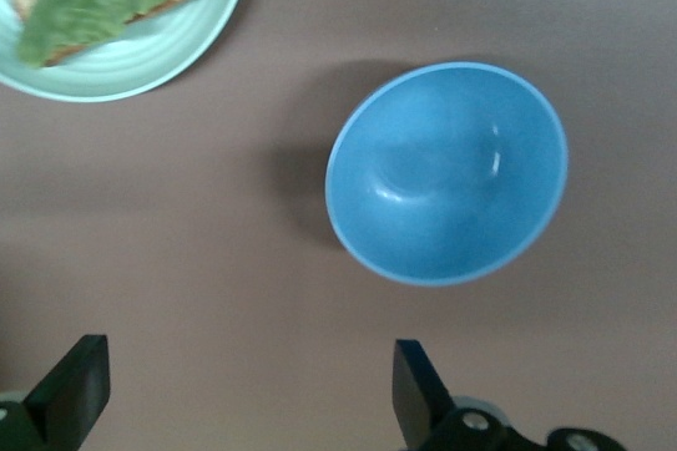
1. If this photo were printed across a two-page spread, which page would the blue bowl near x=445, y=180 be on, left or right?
right
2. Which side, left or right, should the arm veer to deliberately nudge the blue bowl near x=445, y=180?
right
